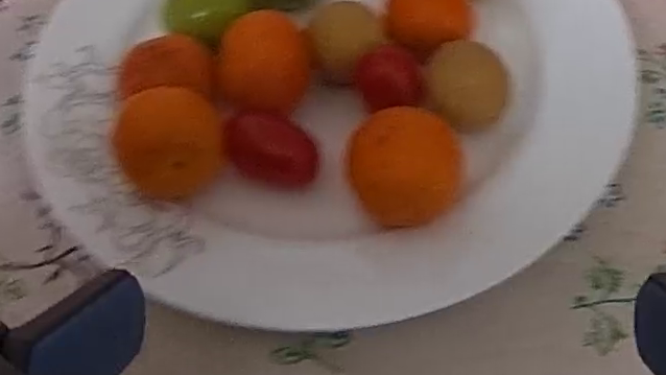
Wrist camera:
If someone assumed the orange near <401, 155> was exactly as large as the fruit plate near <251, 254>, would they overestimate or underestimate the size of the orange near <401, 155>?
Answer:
overestimate
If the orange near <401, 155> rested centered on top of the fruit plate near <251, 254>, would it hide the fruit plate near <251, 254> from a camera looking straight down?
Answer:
no
